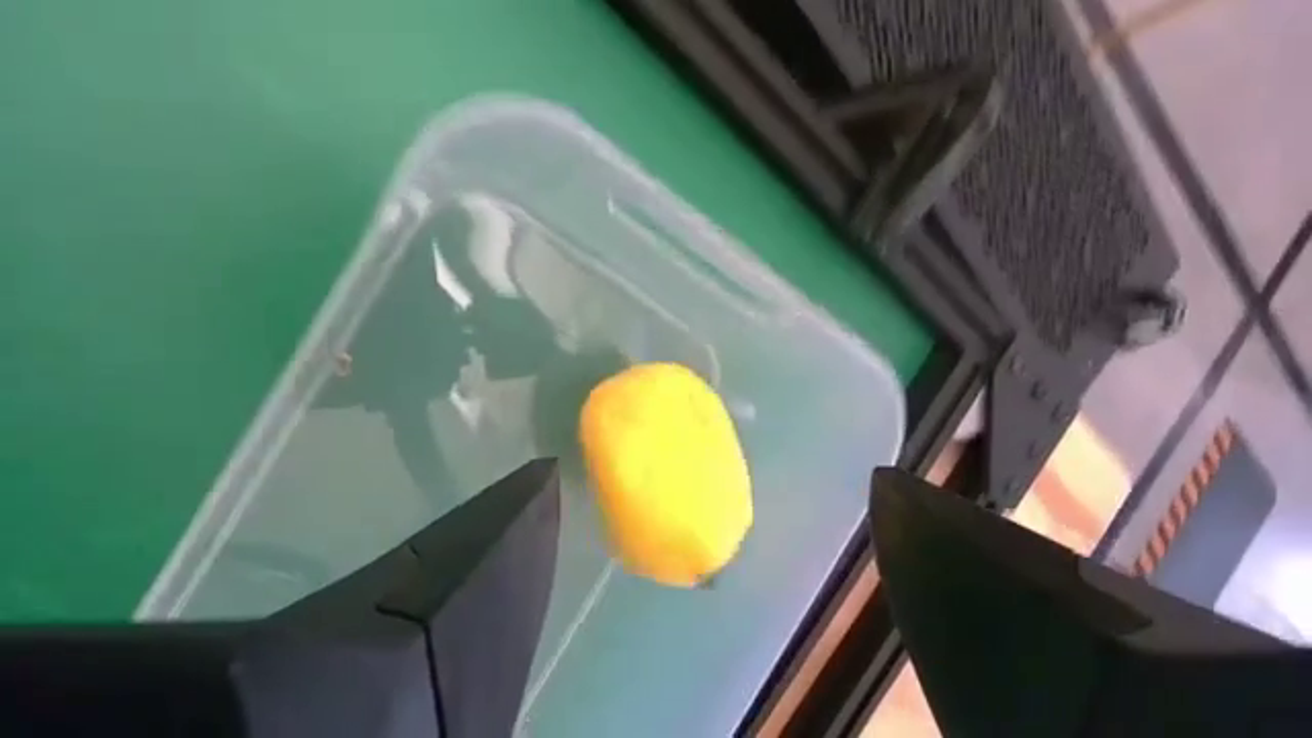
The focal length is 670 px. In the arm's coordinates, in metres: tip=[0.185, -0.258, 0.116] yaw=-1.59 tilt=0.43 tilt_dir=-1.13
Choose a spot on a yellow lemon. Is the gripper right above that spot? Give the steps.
Yellow lemon: pixel (663, 449)
Going straight down, the gripper lands at: (554, 370)
Offset right in the picture ≈ 0.017 m
Offset up in the picture ≈ -0.015 m
Picture right, in the arm's axes = (cos(yaw), sin(yaw)) = (cos(-1.59), sin(-1.59)) = (-0.019, -1.000)
Picture up, in the arm's axes = (-sin(yaw), cos(yaw)) = (1.000, -0.019)
Move = offset right × picture right + offset up × picture up = 0.017 × (-0.019, -1.000) + (-0.015) × (1.000, -0.019) = (-0.015, -0.017) m
Goal = tip + move = (0.185, -0.258) + (-0.015, -0.017) = (0.170, -0.275) m
Distance to move = √((-0.015)² + (-0.017)²) = 0.023 m
Lined up (within 0.02 m)? 0.023 ≥ 0.02, so no
